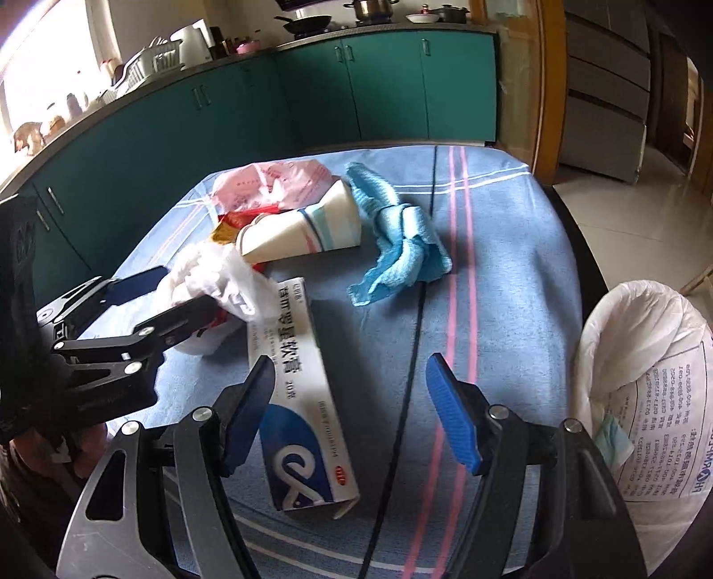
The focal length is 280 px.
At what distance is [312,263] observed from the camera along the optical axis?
0.218m

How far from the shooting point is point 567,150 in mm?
1051

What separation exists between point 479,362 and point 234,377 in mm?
152

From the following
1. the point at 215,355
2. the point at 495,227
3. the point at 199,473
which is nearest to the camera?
the point at 199,473

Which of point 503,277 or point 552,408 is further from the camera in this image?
point 503,277

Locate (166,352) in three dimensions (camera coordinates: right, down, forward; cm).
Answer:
(-15.4, 5.3, 18.6)

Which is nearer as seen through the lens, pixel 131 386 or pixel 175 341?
pixel 131 386

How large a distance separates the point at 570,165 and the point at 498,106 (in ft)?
1.822

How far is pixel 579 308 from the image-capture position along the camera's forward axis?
15.1 centimetres

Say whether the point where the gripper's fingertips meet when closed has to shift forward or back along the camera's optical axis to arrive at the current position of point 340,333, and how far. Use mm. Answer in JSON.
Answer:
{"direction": "forward", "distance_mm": 43}

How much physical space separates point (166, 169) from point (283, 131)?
90.9 cm

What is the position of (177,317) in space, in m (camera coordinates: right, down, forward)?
(-0.092, 0.015, 0.123)

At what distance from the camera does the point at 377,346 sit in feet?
0.530

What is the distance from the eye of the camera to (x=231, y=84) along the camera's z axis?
0.918 meters

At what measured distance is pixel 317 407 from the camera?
119 millimetres

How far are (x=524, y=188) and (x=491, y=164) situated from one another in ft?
0.194

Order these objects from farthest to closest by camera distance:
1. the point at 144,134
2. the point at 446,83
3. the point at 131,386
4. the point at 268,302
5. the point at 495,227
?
1. the point at 446,83
2. the point at 144,134
3. the point at 495,227
4. the point at 268,302
5. the point at 131,386

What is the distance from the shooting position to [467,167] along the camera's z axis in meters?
0.260

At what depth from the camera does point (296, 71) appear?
122.5 cm

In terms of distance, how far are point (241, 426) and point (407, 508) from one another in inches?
3.55

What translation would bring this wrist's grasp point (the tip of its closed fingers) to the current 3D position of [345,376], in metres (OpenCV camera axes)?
(-0.005, 0.014, 0.023)

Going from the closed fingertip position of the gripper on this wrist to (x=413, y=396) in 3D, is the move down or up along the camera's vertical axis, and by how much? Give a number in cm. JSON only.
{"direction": "down", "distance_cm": 2.1}

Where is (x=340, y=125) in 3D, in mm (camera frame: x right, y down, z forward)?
(-75, -1015, 1489)

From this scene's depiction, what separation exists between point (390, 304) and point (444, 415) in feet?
0.321

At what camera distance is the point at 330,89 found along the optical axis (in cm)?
130.8

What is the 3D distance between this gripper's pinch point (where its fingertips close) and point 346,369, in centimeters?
2.8

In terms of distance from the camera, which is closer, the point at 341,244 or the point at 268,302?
the point at 268,302
